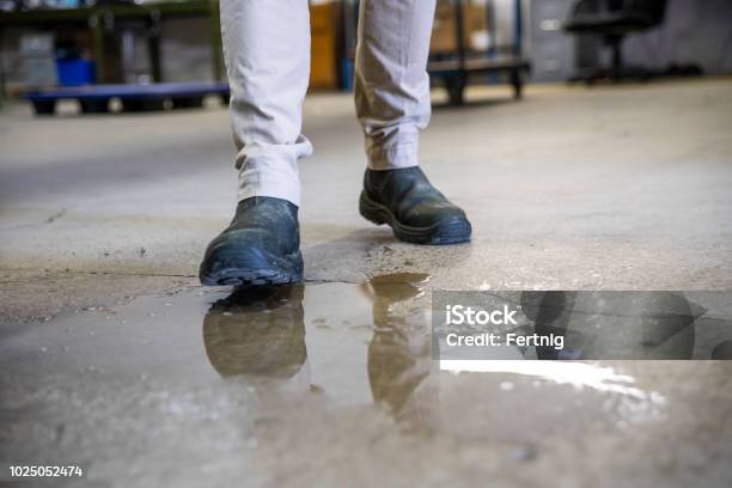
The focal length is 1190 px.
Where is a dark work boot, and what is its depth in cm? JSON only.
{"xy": [412, 207], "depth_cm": 175.4}
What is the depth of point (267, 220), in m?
1.54
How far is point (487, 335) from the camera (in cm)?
132.3
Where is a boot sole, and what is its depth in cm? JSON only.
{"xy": [415, 233], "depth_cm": 173.1}
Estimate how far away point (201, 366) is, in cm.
127.3
